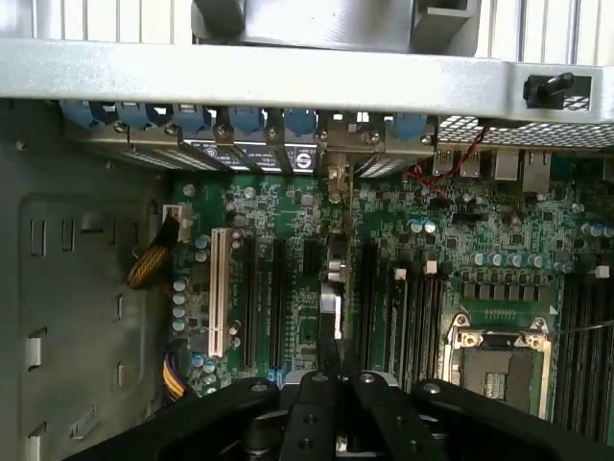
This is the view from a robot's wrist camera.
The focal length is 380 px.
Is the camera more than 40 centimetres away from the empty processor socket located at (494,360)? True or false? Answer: False.
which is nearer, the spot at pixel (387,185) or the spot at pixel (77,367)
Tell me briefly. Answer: the spot at pixel (77,367)
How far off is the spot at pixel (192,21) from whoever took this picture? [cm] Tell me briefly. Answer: Approximately 26.9 centimetres.
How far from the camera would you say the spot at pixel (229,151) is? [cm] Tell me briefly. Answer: Approximately 16.9 centimetres.
